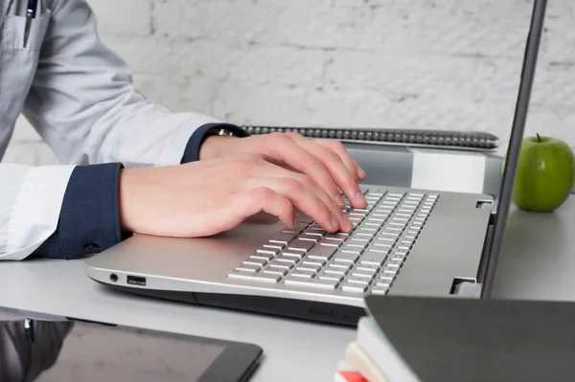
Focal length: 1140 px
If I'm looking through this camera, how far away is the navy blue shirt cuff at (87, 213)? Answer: Around 92.8 centimeters.
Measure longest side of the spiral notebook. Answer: around 29.4 centimeters
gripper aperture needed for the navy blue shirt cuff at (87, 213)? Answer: Something like 5.9 centimeters.
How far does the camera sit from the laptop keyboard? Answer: About 87.2 centimeters from the camera.
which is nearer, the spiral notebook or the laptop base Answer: That would be the laptop base.
